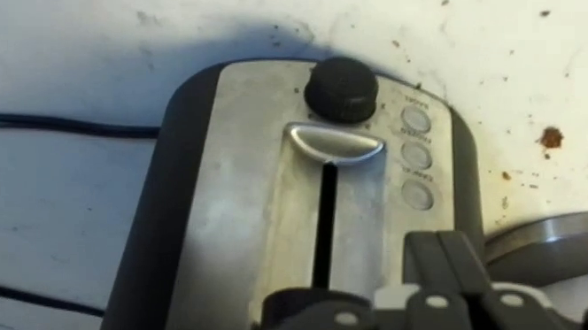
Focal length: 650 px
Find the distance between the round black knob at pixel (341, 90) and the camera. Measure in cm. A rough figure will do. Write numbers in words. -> Twenty-four centimetres
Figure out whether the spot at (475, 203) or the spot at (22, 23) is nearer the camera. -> The spot at (475, 203)
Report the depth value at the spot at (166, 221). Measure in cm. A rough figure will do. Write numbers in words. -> Twenty-two centimetres
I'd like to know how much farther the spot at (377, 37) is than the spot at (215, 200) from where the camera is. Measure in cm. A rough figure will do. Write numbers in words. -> Six centimetres
